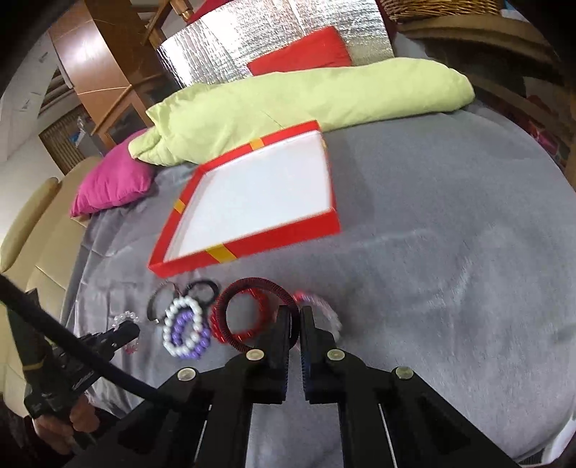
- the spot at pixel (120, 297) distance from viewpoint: 31.0cm
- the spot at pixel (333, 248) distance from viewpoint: 20.3cm
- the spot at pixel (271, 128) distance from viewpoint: 39.9cm
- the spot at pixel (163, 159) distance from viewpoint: 49.6cm
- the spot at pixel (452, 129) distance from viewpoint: 25.5cm
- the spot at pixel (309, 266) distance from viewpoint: 20.2cm
